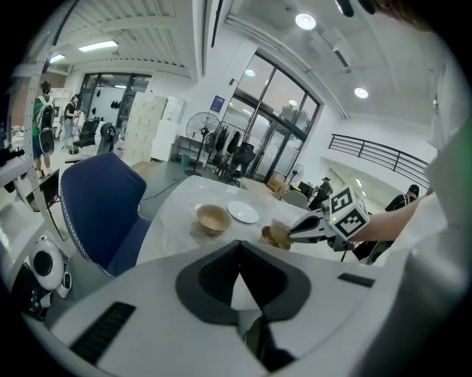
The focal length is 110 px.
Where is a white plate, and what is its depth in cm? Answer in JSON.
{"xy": [242, 212], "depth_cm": 49.7}
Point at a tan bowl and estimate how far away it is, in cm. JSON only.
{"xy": [212, 218], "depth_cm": 37.3}
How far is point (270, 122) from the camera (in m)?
3.698
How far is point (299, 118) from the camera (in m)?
3.861
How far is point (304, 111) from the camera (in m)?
3.760
